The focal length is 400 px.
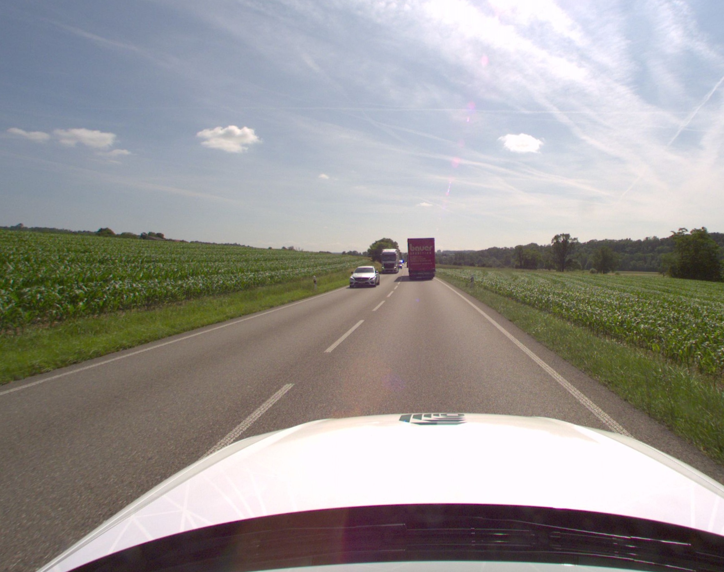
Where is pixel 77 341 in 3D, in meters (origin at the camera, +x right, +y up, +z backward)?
(-5.53, -1.06, -9.09)

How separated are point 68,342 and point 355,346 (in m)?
5.83

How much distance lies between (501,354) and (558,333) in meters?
1.91

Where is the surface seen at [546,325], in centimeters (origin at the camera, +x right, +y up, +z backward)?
(416, -89, -843)

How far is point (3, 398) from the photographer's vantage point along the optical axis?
5.64 meters

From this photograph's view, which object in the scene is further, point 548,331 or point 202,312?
point 202,312

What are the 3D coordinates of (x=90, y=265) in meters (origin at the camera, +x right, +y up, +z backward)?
(-13.33, 1.09, -22.56)

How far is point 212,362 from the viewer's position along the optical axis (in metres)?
7.05

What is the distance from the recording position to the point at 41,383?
6.31 m

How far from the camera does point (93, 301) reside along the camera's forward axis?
12563 millimetres

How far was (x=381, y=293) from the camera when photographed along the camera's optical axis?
2172 centimetres

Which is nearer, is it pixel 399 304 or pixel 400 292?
pixel 399 304

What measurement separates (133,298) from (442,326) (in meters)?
10.1

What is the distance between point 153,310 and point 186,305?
1.12 m

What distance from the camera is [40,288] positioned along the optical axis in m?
12.9

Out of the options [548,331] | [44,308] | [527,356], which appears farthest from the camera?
[44,308]

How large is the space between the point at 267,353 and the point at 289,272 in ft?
88.7

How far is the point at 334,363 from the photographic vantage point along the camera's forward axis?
6.40m

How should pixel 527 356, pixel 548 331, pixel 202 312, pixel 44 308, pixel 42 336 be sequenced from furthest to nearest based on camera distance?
pixel 202 312
pixel 44 308
pixel 42 336
pixel 548 331
pixel 527 356

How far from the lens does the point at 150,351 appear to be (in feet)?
26.9

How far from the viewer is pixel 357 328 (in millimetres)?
9715

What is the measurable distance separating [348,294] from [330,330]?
11.9 meters

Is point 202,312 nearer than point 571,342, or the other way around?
point 571,342
